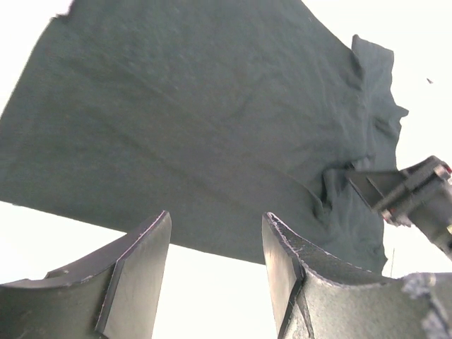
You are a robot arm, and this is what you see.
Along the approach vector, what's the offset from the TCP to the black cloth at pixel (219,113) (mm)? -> 172
